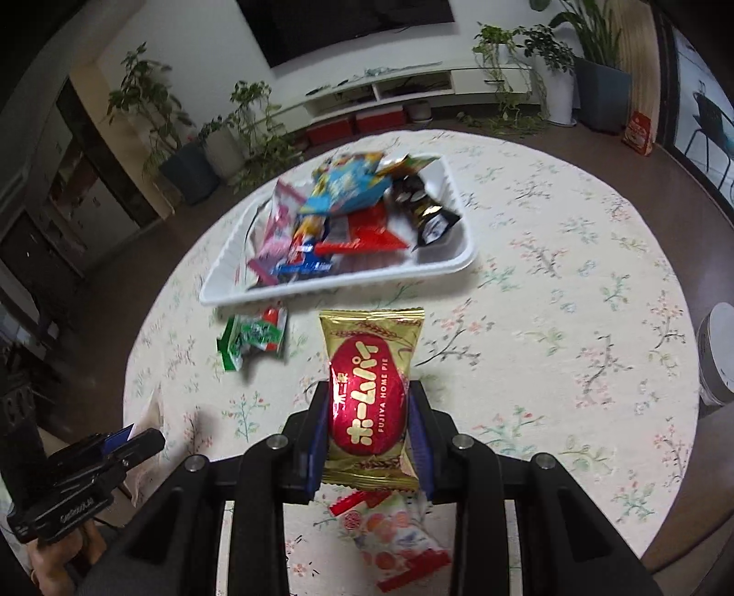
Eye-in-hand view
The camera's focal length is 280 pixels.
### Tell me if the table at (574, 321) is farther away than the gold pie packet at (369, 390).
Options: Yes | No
Yes

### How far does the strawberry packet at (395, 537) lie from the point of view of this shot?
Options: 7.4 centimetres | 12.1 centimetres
12.1 centimetres

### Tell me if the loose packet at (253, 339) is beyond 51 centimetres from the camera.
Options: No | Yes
No

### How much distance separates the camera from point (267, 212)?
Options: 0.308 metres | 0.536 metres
0.308 metres

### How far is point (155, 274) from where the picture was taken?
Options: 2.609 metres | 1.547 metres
1.547 metres

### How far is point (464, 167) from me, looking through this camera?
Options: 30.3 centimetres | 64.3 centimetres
30.3 centimetres

